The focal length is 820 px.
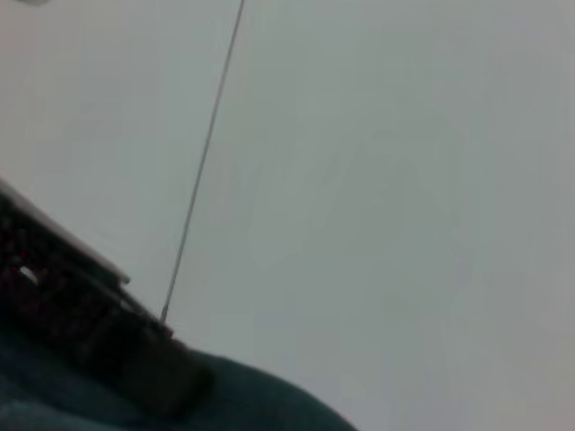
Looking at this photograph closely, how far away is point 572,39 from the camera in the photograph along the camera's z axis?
0.39 metres

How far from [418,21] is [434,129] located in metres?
0.06

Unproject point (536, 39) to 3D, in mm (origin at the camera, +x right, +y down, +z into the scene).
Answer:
(121, -85, 397)

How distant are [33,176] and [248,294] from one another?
0.25 m

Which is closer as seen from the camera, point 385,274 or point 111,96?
point 385,274

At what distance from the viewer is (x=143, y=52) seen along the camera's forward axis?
1.933ft

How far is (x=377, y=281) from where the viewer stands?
44.0cm

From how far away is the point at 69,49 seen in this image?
0.65 m

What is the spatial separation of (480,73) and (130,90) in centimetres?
27.6

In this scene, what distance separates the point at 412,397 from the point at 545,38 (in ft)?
0.62

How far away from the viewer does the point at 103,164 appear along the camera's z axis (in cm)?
60.2

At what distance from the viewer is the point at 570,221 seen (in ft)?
1.24

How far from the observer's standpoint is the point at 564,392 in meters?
0.37

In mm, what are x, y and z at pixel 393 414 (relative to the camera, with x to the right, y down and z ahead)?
(55, 102, 422)

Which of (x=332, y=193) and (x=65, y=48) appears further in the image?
(x=65, y=48)

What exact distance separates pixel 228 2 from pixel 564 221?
0.895ft

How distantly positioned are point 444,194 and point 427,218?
15 millimetres

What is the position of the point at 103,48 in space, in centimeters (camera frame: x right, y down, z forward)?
(-13.7, -12.5, 61.9)

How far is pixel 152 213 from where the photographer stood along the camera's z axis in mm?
563

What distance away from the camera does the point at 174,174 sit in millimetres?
555
